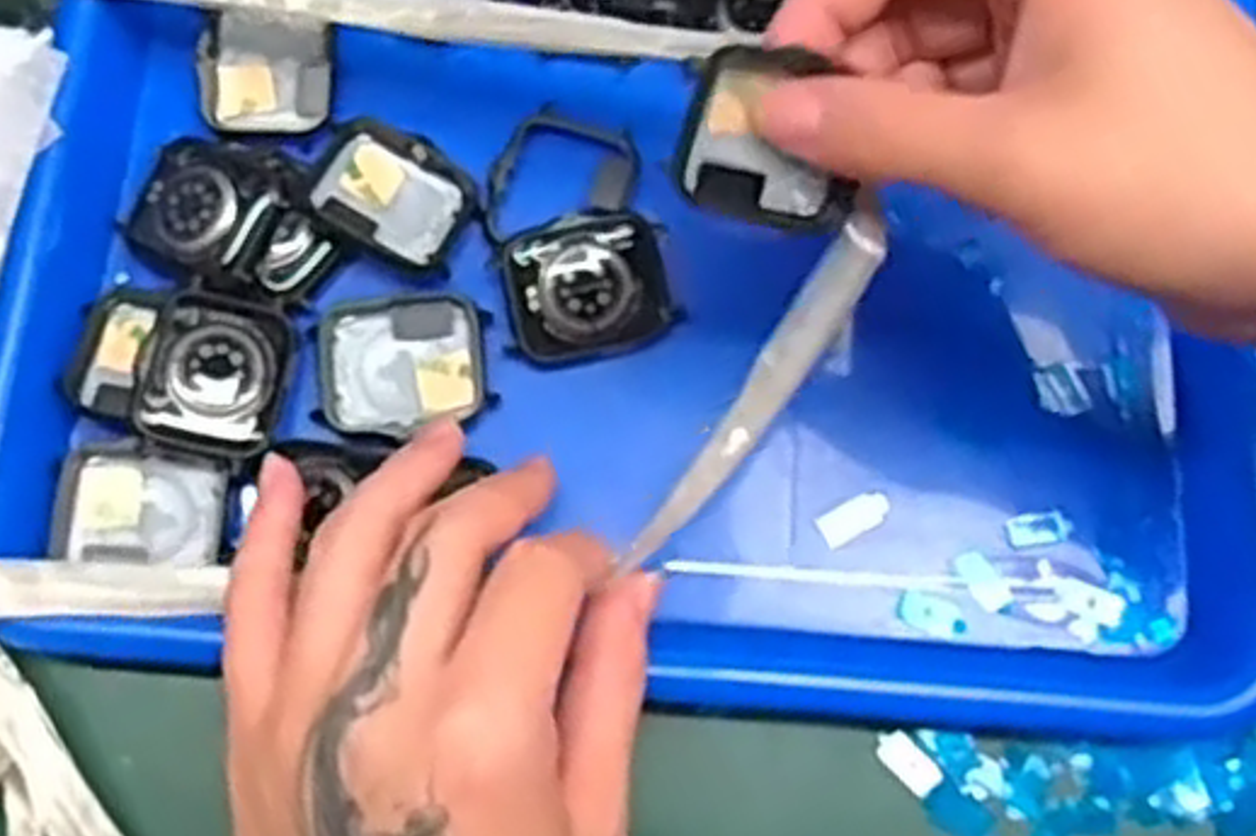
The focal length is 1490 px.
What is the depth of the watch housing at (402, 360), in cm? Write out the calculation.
Edges: (317, 366), (486, 366)
Actual size ≈ 4.6 cm
Size in pixels = 486 - 317 = 169 px
Depth = focal length · actual size / size in pixels = 1490 · 4.6 / 169 = 40.6 cm
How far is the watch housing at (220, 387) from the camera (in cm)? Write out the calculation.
Edges: (230, 300), (193, 450)
Actual size ≈ 4.0 cm
Size in pixels = √((230 - 193)² + (450 - 300)²) = 154 px
Depth = focal length · actual size / size in pixels = 1490 · 4.0 / 154 = 38.7 cm
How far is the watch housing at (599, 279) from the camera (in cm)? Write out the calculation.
Edges: (505, 303), (667, 270)
Actual size ≈ 4.5 cm
Size in pixels = √((667 - 505)² + (303 - 270)²) = 165 px
Depth = focal length · actual size / size in pixels = 1490 · 4.5 / 165 = 40.6 cm
